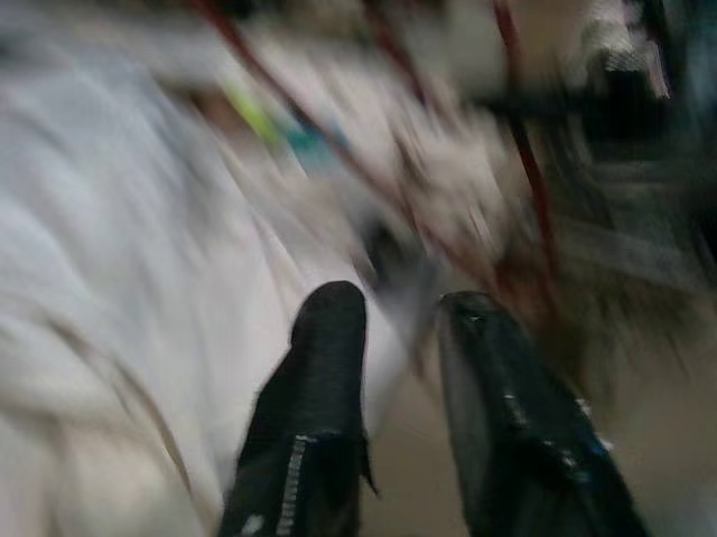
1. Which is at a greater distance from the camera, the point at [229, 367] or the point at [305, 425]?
the point at [229, 367]
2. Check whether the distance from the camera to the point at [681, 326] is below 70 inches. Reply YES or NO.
YES
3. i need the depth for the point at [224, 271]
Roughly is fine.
11 inches
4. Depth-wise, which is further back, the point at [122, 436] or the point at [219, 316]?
the point at [219, 316]
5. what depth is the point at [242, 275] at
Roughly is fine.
11 inches
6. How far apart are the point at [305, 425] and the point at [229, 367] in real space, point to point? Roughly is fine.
8 inches
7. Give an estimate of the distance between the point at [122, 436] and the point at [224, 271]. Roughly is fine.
4 inches
